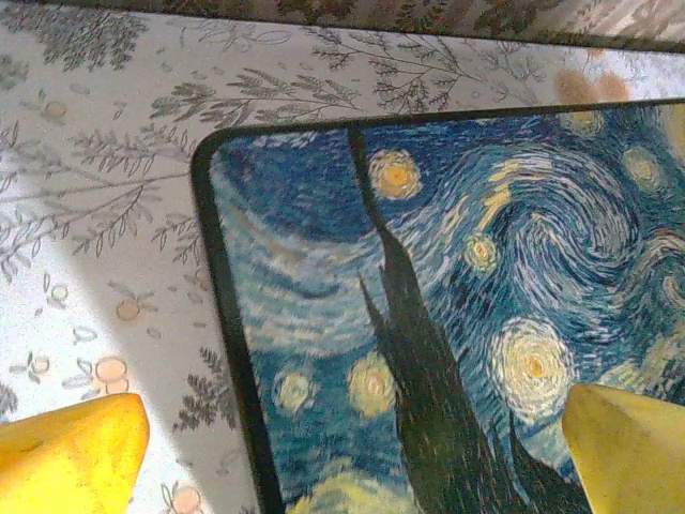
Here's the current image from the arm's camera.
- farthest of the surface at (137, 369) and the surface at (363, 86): The surface at (363, 86).
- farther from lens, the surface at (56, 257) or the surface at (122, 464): The surface at (56, 257).
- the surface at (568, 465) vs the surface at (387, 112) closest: The surface at (568, 465).
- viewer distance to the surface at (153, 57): 20.5 cm.
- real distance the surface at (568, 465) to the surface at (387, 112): 19.2 cm.
